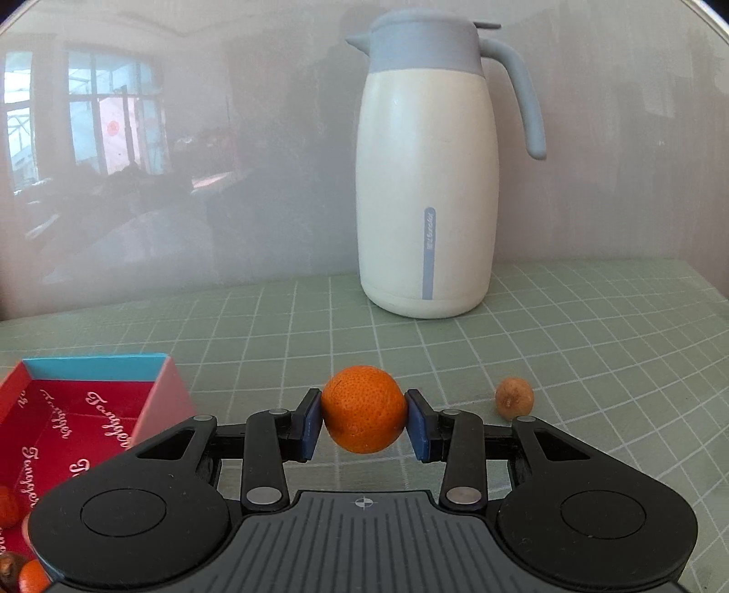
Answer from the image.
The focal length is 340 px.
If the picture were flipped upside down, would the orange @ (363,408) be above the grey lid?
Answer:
yes
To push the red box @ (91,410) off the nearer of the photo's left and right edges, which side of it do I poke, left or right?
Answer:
right
